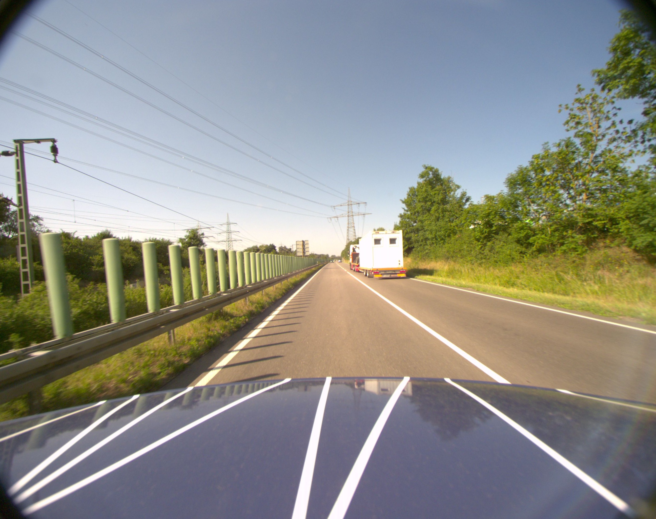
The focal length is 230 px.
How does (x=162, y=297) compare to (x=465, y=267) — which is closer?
(x=162, y=297)

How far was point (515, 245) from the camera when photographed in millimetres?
13447

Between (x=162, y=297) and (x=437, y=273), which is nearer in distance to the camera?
(x=162, y=297)

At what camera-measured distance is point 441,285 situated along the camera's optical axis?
13.0 m

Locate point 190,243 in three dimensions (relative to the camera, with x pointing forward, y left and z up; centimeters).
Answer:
(5603, 3367, 449)

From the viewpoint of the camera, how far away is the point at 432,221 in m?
24.3

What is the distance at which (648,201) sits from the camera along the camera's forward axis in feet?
25.6

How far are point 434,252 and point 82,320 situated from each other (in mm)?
24463

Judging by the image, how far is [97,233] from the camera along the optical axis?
39.1 metres

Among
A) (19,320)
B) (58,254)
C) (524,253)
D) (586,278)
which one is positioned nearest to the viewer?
(19,320)

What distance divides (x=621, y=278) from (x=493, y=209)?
7.40 m

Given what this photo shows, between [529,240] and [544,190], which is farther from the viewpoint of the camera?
[529,240]

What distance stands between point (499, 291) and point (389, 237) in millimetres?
6936

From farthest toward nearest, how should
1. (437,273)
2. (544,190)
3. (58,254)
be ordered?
(58,254)
(437,273)
(544,190)

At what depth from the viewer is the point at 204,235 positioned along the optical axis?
6083 centimetres

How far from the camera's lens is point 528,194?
41.8 feet

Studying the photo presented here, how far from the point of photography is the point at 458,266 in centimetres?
1848

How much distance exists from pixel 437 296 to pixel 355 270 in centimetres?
2073

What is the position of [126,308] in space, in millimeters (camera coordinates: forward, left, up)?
(6086, 5368, -1219)

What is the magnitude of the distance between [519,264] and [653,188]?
5886mm

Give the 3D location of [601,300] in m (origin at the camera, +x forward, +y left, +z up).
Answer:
(7.32, -8.66, -1.23)

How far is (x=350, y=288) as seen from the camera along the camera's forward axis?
43.4 ft

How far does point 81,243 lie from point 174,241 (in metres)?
13.6
